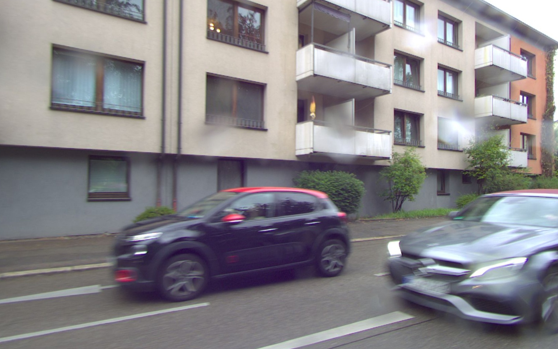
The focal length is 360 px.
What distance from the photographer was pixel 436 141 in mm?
19142

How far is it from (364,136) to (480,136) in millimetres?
12431

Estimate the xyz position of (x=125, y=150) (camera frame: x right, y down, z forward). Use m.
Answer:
(-4.62, -0.69, 10.73)

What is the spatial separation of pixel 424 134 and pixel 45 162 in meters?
16.3

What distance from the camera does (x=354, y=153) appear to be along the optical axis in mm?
14686

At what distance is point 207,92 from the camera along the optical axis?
12223mm

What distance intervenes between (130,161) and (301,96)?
25.0ft

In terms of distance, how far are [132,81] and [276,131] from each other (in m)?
5.11

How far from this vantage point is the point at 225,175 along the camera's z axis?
43.0 feet

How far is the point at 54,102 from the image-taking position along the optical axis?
962cm

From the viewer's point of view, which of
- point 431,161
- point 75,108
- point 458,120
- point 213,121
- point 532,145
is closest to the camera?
point 75,108

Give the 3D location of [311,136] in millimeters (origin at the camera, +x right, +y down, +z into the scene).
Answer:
(1188, -1336, 12944)

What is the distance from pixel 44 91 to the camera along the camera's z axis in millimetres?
9291

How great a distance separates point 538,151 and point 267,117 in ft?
75.5

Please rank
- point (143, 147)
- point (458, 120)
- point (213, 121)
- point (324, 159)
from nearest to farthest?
point (143, 147)
point (213, 121)
point (324, 159)
point (458, 120)

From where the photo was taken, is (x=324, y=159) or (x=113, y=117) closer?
(x=113, y=117)

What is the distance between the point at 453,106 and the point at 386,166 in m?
6.86

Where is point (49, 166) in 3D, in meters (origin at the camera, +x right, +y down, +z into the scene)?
(-6.22, -0.20, 9.68)

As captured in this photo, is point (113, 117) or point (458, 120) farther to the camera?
point (458, 120)

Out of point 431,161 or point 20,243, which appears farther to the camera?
point 431,161

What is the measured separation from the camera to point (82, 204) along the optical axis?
10074 mm

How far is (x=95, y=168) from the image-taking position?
10.6 meters

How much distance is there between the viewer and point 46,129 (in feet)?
30.6
